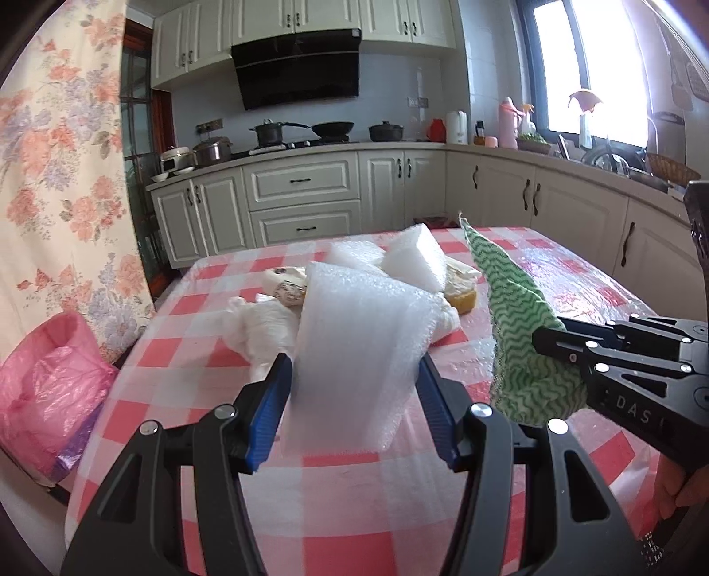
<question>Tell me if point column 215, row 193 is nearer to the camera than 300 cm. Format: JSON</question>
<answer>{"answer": true}</answer>
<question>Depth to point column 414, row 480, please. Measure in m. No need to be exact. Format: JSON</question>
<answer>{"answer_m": 0.15}</answer>
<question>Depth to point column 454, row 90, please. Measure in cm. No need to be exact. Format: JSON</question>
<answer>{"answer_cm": 158}</answer>
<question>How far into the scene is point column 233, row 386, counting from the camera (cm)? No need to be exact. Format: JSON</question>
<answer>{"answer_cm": 24}</answer>
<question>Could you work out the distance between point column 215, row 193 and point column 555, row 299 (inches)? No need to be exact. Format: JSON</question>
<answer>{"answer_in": 73}</answer>
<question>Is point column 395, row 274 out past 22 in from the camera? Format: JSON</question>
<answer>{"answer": false}</answer>
